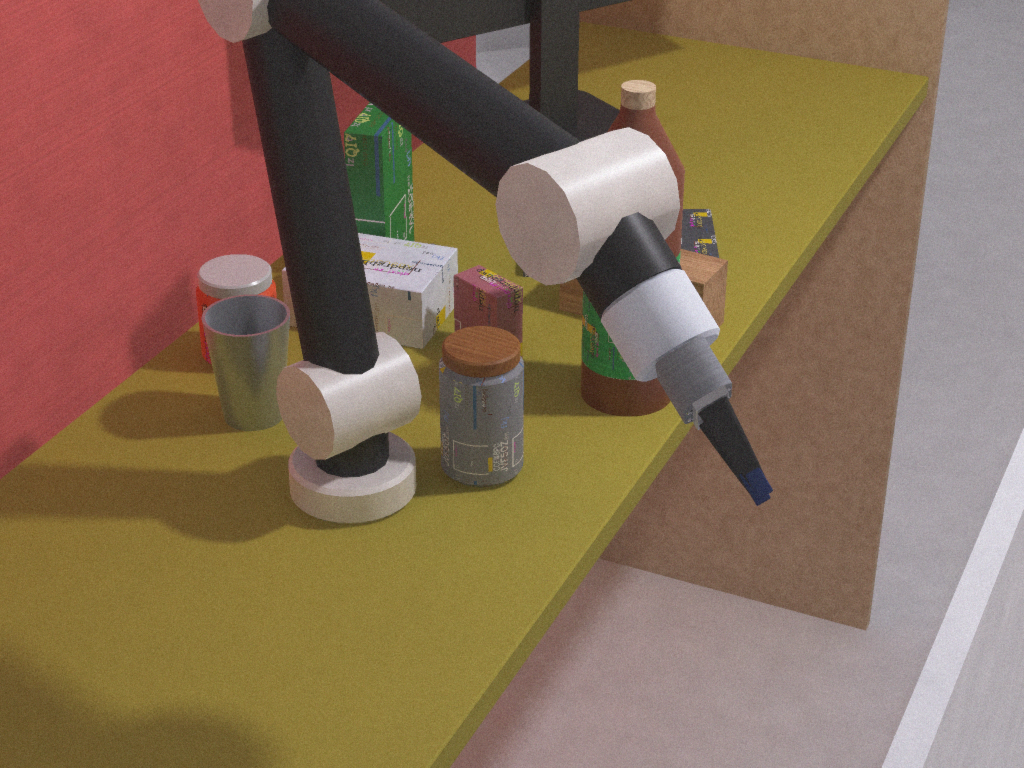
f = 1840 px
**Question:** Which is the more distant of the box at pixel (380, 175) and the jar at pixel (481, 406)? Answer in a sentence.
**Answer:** In terms of distance to the camera, between the box at pixel (380, 175) and the jar at pixel (481, 406) the larger belongs to the box.

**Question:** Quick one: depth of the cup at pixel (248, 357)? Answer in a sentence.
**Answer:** By my estimate, the cup at pixel (248, 357) is 165 cm from the camera.

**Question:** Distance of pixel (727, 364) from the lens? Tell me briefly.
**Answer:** Pixel (727, 364) has a depth from the camera of 183 cm.

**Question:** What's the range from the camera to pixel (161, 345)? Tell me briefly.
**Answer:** The range from the camera to pixel (161, 345) is 215 cm.

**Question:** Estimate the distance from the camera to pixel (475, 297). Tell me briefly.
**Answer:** Looking through the camera, pixel (475, 297) is about 178 cm away.

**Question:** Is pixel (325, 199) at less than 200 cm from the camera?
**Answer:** yes

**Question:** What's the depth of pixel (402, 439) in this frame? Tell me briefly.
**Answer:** From the lens, pixel (402, 439) is about 162 cm away.

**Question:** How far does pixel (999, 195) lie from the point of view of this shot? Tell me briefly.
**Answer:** The distance from the camera to pixel (999, 195) is 435 cm.

